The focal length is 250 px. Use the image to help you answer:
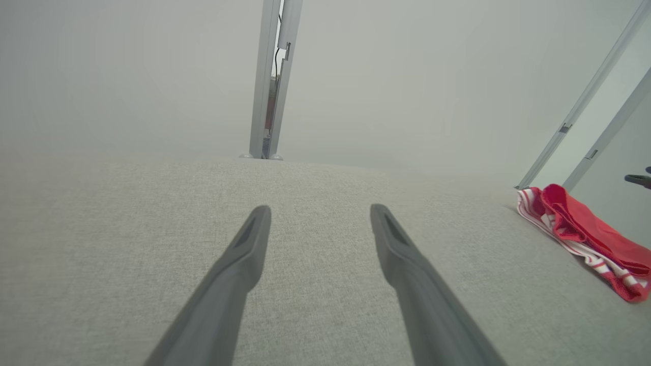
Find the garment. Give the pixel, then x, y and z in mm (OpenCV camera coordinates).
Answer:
(579, 233), at (335, 51, 313)

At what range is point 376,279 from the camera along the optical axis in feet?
0.621

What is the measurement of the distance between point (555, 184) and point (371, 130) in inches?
16.58

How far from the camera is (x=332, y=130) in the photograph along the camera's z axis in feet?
2.112

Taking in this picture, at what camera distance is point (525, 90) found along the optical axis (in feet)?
2.427

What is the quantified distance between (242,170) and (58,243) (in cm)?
17.5

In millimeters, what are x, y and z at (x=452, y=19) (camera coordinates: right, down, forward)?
(297, -410, 565)

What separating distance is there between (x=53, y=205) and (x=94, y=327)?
0.123 meters

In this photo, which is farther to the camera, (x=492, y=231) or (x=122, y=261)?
(x=492, y=231)

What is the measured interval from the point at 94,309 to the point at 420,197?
328 millimetres

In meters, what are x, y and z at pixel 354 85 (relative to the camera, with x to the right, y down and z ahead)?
(0.071, -0.261, 0.593)

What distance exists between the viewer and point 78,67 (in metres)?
0.421

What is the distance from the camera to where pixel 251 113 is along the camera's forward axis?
558mm

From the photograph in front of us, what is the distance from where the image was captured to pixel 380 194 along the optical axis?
12.35 inches

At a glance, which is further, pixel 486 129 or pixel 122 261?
pixel 486 129

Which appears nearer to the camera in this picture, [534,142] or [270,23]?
[270,23]

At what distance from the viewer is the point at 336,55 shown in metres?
0.543

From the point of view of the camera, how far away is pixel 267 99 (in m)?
0.558
